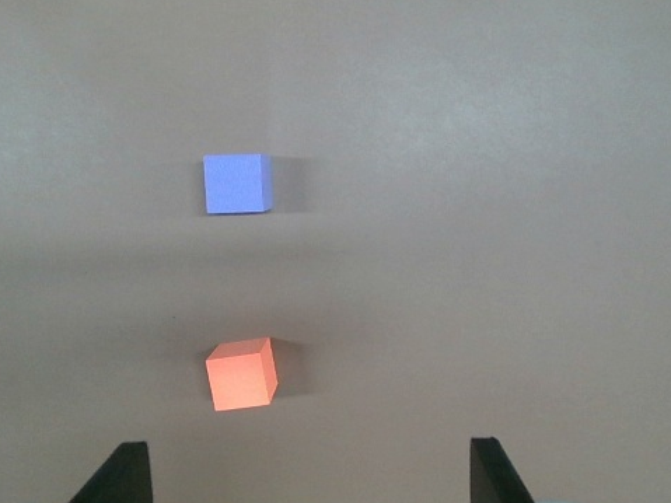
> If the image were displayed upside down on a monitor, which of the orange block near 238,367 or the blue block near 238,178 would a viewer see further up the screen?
the orange block
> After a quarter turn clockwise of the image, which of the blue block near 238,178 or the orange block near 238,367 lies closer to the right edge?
the blue block
